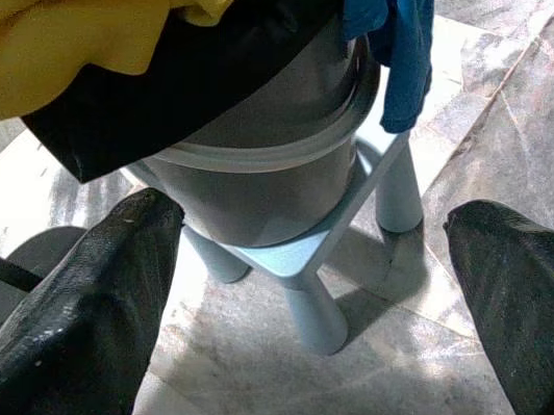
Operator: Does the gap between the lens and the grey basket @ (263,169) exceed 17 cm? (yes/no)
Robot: yes
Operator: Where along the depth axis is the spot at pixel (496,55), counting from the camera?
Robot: In camera coordinates, the spot at pixel (496,55) has a depth of 92.0 cm.
